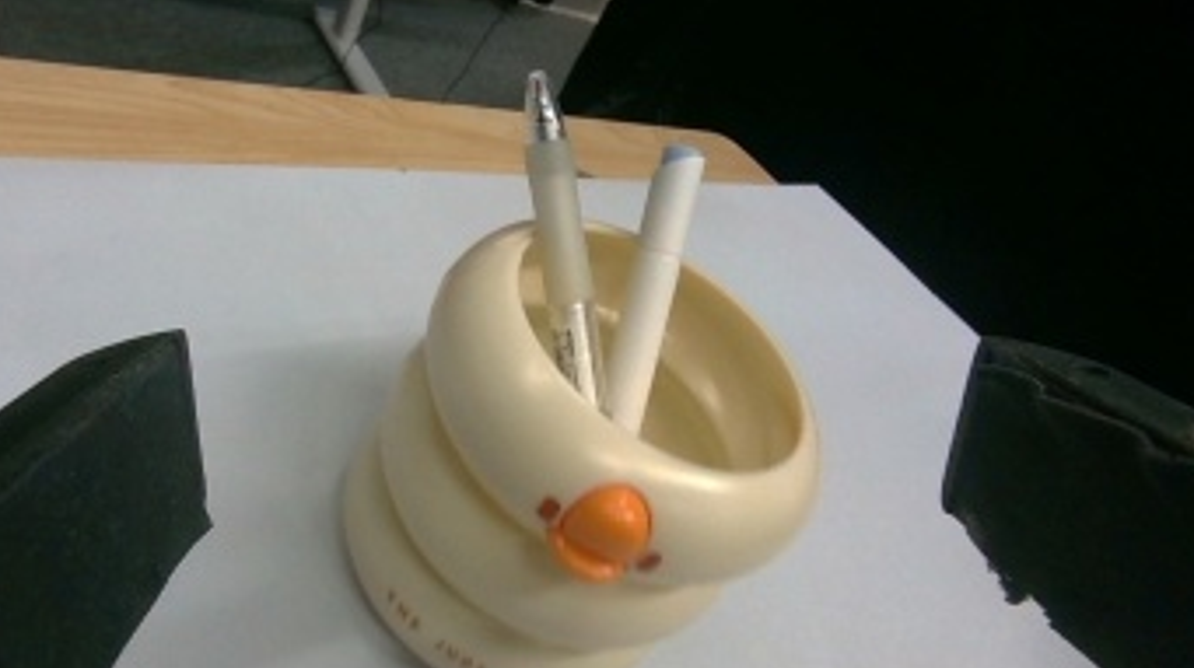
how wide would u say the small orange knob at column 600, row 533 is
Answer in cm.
~2 cm

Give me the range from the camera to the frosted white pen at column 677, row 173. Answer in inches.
~7 in

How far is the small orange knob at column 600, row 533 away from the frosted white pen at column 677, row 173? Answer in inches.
~4 in

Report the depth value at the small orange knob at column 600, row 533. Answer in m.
~0.15 m

